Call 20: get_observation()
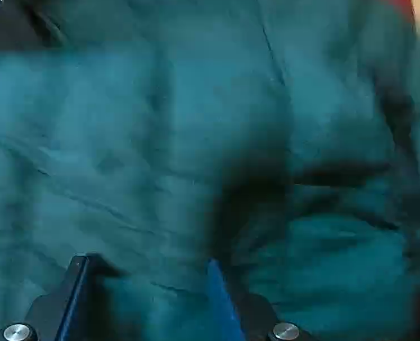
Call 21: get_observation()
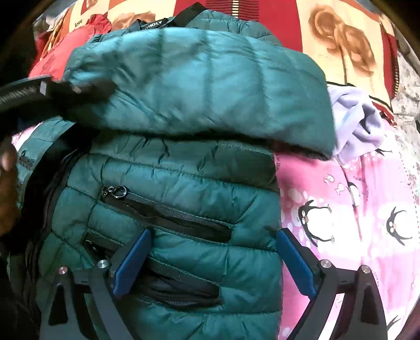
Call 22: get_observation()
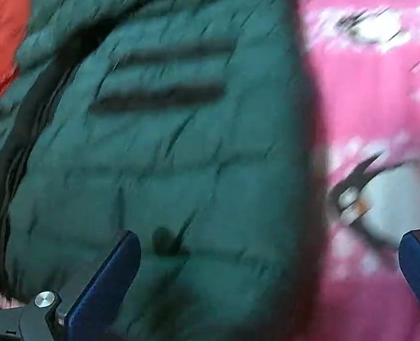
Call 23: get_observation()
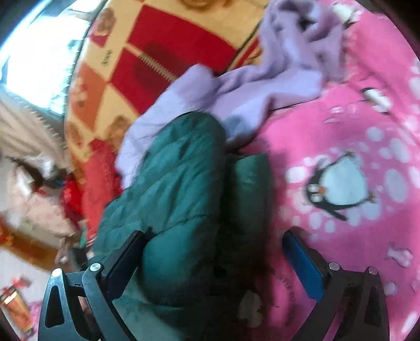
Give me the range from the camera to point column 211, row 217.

9.4 cm

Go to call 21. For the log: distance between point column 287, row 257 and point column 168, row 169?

10.9 cm

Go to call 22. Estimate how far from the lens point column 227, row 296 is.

10.3 cm

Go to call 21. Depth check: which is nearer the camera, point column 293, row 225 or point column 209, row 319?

point column 209, row 319

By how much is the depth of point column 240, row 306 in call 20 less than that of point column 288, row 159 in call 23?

4.4 cm

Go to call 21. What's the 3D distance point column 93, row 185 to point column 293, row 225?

18.5 cm

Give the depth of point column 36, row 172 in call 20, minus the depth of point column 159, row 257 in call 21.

3.2 cm

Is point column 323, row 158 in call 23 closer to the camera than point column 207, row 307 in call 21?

no

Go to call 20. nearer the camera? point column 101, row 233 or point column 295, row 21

point column 101, row 233

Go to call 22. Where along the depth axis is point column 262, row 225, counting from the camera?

11.1 cm

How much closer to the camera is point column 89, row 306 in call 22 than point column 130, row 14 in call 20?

9.8 cm

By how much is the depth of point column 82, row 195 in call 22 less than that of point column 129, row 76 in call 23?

14.3 cm

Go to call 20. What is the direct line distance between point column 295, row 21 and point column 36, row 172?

14.9 cm

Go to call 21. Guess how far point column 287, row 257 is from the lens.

8.9 cm

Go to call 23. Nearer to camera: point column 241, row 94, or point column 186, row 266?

point column 186, row 266

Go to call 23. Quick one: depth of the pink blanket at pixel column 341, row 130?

10.0 cm

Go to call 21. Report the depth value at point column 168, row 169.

12.6 cm

